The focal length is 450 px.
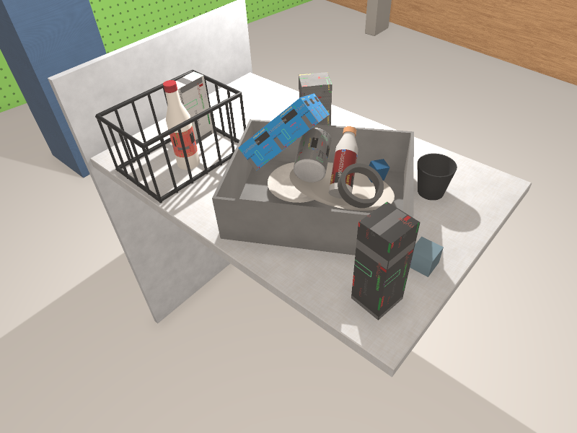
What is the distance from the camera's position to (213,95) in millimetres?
1463

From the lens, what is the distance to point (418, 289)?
883mm

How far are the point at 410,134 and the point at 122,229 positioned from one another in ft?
3.054

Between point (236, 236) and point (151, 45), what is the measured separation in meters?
0.621

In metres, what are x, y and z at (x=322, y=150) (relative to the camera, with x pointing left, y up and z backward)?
(-0.075, 0.148, -1.011)

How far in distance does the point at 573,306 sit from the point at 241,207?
153.7 cm

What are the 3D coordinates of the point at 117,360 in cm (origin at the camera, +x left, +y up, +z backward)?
(64.1, -53.8, -168.8)

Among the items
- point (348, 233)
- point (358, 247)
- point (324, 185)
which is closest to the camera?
point (358, 247)

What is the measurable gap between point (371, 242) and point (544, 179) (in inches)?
78.95

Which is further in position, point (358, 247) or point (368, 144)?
point (368, 144)

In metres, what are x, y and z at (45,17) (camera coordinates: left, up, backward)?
(1.071, 0.875, -1.987)

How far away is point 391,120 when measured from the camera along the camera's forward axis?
2.783 m

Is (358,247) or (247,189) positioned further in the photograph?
(247,189)

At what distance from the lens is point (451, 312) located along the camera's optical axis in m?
1.779

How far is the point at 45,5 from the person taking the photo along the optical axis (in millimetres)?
1968

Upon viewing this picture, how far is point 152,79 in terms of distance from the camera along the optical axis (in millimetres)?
1282

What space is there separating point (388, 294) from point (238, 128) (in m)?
0.726

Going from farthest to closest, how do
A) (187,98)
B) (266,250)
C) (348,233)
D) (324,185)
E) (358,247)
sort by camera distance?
(187,98) > (324,185) > (266,250) > (348,233) > (358,247)

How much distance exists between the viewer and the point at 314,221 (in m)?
0.908

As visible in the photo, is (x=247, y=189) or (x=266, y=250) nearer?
(x=266, y=250)

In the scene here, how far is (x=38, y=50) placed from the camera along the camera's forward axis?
6.648 feet

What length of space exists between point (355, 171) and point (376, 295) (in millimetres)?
295

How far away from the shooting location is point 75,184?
2.453 meters
